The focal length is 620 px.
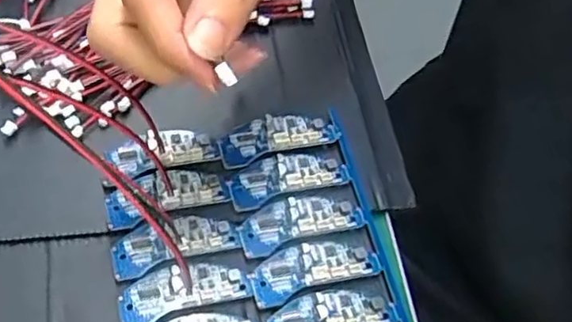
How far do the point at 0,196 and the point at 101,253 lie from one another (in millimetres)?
65

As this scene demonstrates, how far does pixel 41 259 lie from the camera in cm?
29.7

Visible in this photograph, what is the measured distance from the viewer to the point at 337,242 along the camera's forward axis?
1.042 feet

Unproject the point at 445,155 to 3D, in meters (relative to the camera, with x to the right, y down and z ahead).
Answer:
(0.106, -0.003, 0.427)

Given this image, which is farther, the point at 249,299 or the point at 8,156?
the point at 8,156

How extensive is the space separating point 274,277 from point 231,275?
0.069ft

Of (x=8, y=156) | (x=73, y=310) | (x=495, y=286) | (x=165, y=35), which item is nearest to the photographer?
(x=165, y=35)

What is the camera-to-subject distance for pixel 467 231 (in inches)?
17.16

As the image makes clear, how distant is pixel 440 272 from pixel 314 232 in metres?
0.165

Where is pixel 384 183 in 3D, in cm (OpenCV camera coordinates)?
(5.4, 1.2, 35.0)

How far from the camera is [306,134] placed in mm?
348

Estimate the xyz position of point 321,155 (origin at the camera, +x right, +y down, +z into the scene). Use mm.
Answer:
(19, -3, 344)

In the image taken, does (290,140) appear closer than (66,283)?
No

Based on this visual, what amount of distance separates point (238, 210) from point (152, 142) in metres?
0.059

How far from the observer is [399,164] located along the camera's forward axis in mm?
354

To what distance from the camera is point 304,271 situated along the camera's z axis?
1.006ft

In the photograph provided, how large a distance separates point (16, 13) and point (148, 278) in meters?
0.197

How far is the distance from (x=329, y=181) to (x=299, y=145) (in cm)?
2.7

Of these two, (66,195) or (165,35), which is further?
(66,195)

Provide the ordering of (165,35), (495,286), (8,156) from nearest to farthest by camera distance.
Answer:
(165,35) → (8,156) → (495,286)

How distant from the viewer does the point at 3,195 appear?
0.314 meters

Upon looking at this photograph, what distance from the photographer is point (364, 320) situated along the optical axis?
298mm

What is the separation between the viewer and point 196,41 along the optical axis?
0.213 meters
